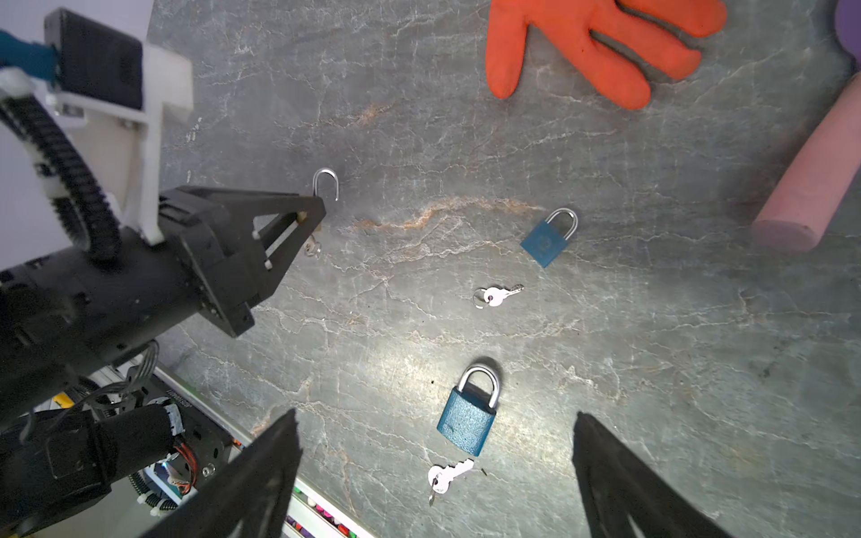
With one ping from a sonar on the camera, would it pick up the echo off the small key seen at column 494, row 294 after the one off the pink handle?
yes

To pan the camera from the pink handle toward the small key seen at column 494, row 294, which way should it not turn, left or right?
right

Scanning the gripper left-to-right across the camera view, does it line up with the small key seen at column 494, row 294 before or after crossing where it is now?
after

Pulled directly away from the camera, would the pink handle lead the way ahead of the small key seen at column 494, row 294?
no

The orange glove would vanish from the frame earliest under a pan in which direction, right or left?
left

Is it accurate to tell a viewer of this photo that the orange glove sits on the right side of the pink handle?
no

